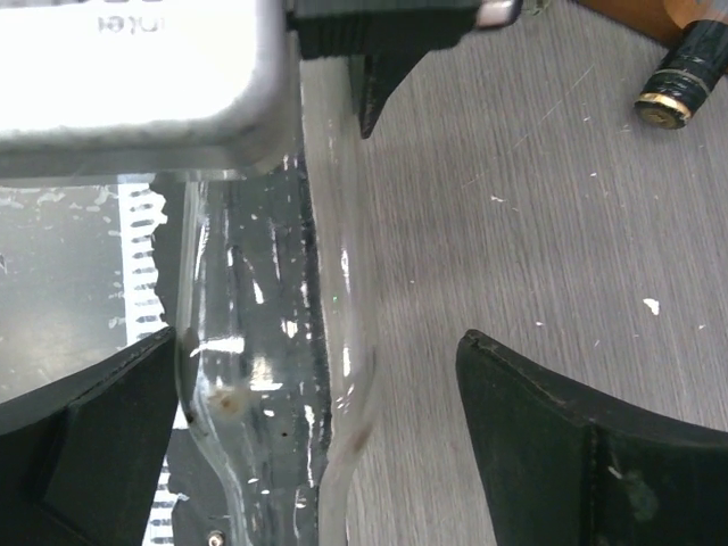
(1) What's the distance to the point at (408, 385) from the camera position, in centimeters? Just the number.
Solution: 29.9
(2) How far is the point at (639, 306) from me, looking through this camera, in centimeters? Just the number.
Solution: 29.2
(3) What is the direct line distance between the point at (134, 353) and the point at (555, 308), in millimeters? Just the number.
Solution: 246
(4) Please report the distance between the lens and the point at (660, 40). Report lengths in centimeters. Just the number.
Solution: 30.2
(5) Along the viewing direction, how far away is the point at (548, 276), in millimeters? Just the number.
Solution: 299
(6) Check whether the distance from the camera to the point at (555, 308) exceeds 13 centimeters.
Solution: yes
